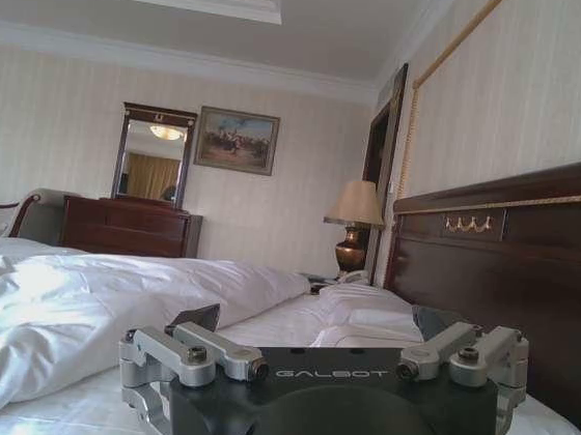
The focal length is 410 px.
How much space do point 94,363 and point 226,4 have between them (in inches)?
121.86

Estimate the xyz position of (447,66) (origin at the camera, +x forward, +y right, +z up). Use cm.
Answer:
(210.1, 82.2, 79.0)

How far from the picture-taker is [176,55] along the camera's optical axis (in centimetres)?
419.7

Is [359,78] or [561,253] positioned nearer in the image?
[561,253]

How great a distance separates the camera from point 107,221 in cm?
369.5

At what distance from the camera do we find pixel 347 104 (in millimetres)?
4206

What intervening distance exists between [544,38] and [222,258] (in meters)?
3.443

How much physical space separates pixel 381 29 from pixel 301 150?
1.474m

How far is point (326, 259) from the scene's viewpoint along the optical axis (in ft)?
13.727

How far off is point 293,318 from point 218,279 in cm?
41.9

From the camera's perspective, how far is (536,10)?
1294mm

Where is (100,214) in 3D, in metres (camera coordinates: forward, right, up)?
(3.694, -1.722, 0.024)

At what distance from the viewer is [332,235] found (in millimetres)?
4188

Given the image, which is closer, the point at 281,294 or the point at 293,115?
the point at 281,294

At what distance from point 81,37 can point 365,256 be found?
362.6 cm

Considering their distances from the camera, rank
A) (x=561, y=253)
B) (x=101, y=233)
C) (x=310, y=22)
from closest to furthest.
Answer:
(x=561, y=253) → (x=310, y=22) → (x=101, y=233)

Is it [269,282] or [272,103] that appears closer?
[269,282]

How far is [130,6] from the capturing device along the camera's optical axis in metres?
3.353

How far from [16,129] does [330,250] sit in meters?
3.450

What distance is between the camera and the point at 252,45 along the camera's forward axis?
3735 mm

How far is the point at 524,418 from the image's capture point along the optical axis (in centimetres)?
68.4

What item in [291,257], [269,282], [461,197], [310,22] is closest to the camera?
[461,197]

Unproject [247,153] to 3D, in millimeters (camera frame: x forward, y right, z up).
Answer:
(4186, -441, 656)
